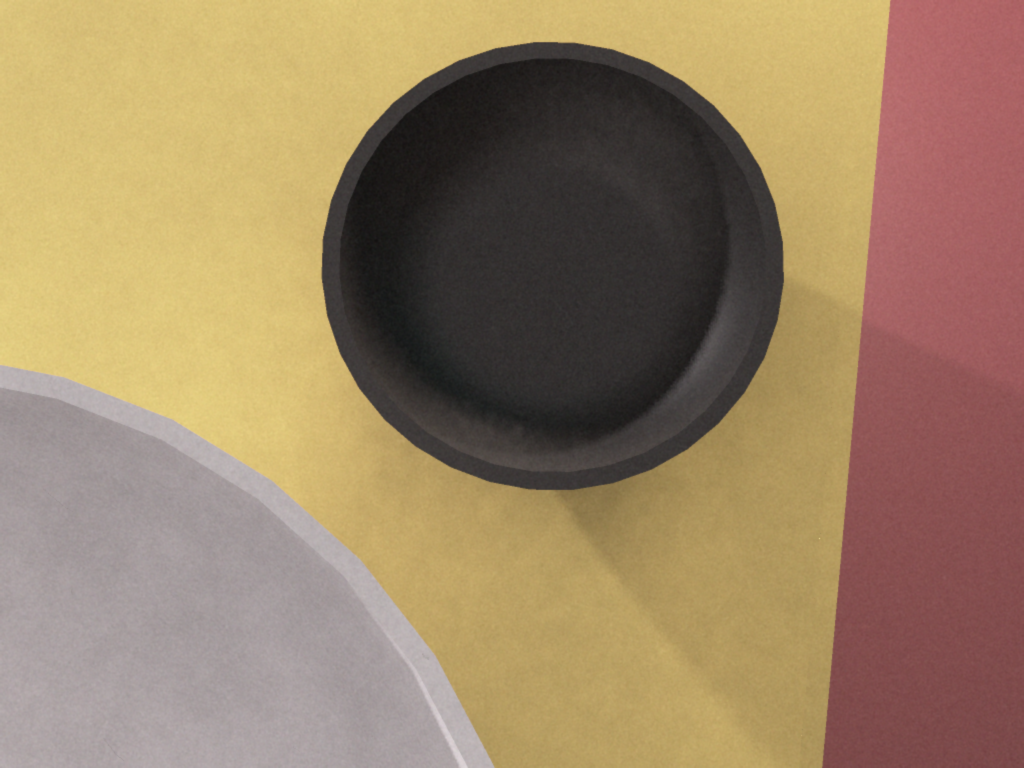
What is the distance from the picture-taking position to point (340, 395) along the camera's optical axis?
25.2 centimetres

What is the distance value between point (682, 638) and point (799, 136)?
0.095 m

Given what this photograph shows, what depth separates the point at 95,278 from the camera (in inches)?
10.06

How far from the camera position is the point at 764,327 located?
0.230 metres

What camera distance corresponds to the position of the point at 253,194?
0.258 meters

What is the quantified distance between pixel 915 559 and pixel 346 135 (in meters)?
0.504

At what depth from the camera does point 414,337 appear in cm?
24.6

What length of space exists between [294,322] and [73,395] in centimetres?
7.2

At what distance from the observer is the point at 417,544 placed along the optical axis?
24.7 cm

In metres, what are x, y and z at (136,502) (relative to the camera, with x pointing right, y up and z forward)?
(-0.057, -0.018, 0.211)

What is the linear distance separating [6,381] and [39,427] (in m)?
0.015

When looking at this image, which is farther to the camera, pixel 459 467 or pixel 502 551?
pixel 502 551

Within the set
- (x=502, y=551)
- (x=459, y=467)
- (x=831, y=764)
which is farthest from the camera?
(x=831, y=764)

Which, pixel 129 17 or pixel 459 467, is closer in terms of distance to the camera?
pixel 459 467

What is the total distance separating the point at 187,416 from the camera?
251 mm

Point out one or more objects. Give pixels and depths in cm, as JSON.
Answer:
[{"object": "bowl", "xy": [552, 266], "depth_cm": 25.1}]

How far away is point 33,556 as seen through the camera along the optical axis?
0.226 metres

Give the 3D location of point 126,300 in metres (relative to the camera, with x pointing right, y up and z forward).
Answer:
(-0.071, 0.015, 0.255)
